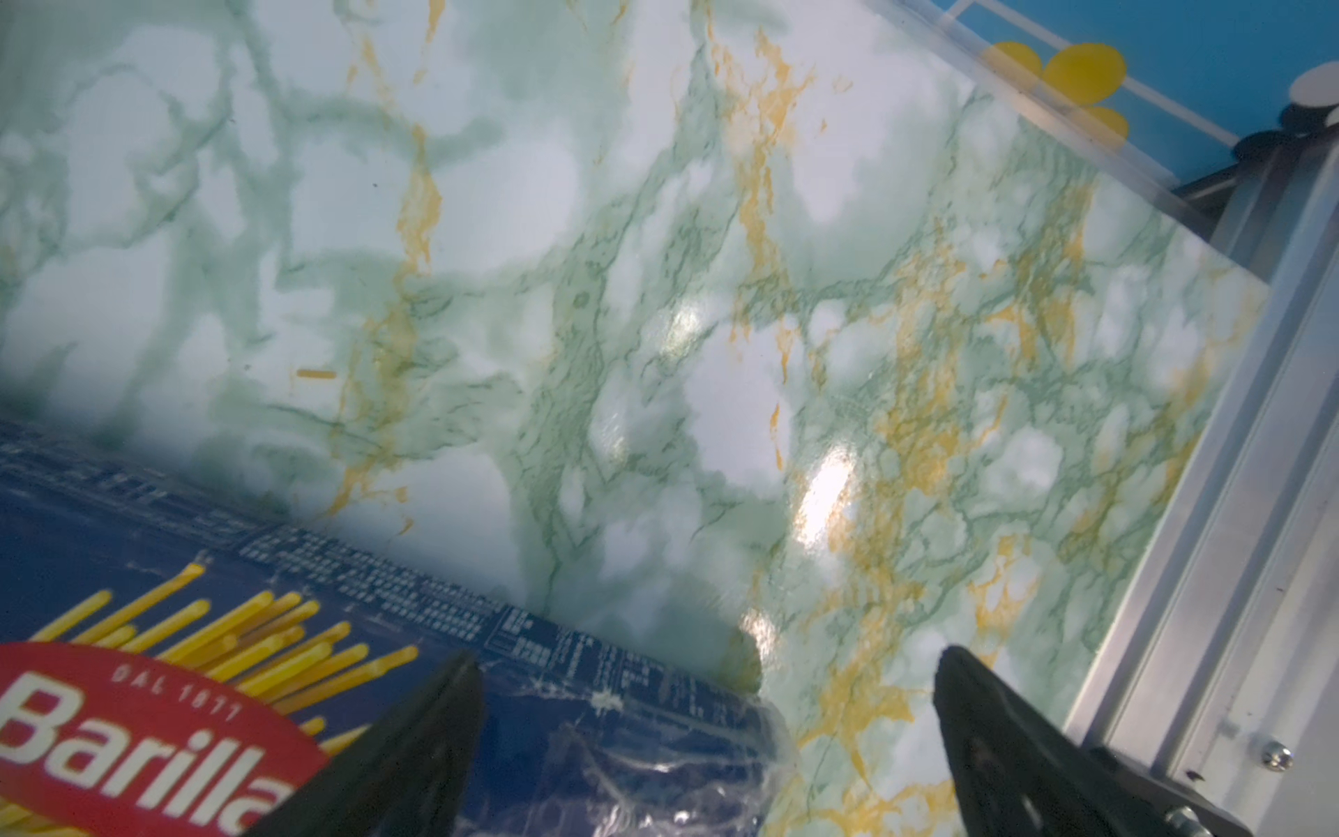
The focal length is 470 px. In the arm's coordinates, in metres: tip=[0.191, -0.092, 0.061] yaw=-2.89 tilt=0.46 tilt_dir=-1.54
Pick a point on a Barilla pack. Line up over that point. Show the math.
Barilla pack: pixel (211, 643)
Where the gripper would land: (678, 584)
Error right in the picture ~ -0.099 m
Error up in the picture ~ 0.006 m (measured parallel to the ground, though from here the point appears below the landing spot)
Picture right, in the arm's axes = (cos(yaw), sin(yaw)) = (cos(-2.89), sin(-2.89)) = (-0.969, -0.249)
Picture up, in the arm's axes = (-sin(yaw), cos(yaw)) = (0.249, -0.969)
Move = error right * picture right + error up * picture up = -0.099 * (-0.969, -0.249) + 0.006 * (0.249, -0.969) = (0.097, 0.019) m
New position = tip + move = (0.191, -0.092) + (0.097, 0.019) = (0.288, -0.073) m
Length of the move = sqrt(0.097**2 + 0.019**2) = 0.099 m
Lined up already (within 0.02 m)? 0.099 >= 0.02, so no
